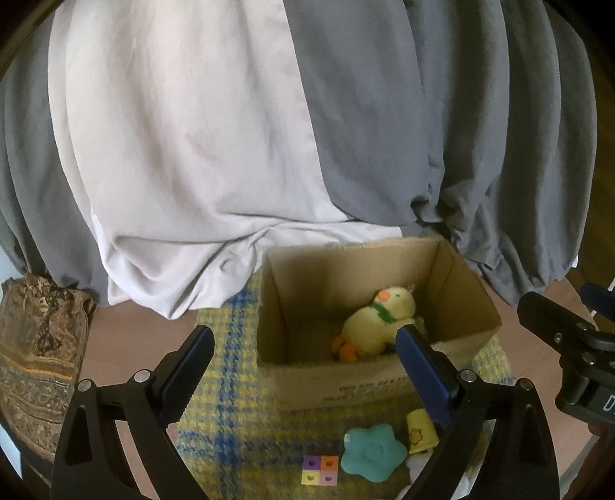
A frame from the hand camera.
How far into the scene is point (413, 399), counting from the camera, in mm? Roughly 256 mm from the viewpoint.
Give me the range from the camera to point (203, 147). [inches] Somewhere near 12 in.
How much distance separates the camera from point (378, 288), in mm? 317 mm.
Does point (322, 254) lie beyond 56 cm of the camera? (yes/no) no
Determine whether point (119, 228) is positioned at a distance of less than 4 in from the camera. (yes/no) no
